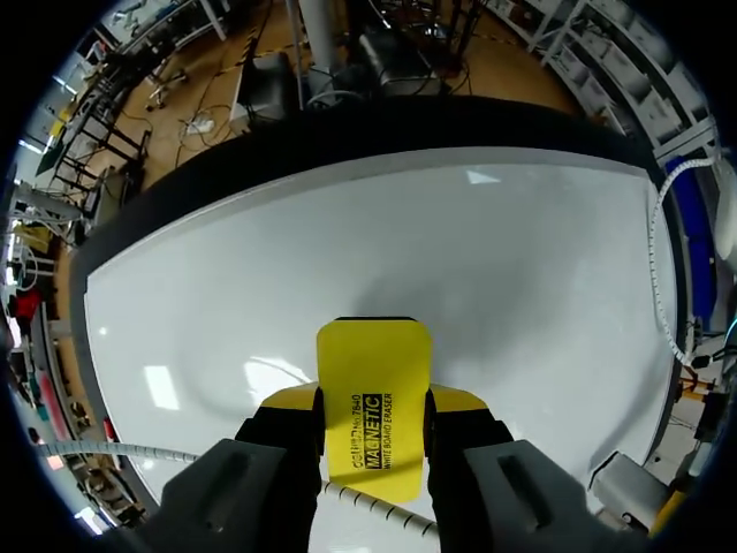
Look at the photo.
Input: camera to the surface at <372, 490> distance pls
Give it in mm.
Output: Approximately 85 millimeters
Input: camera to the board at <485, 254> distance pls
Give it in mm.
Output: Approximately 150 millimeters
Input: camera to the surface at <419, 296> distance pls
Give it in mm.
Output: Approximately 149 millimeters
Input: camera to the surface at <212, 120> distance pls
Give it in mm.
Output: Approximately 964 millimeters
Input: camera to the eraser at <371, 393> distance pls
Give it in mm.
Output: Approximately 90 millimeters
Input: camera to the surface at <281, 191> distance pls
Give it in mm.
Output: Approximately 154 millimeters
